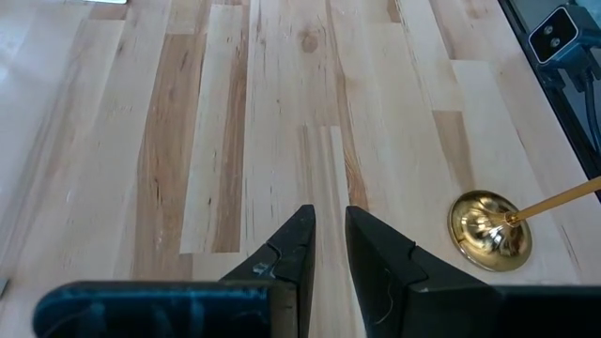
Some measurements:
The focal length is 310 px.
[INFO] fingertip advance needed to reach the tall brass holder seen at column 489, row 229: 12 cm
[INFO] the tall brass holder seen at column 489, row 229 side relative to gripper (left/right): right
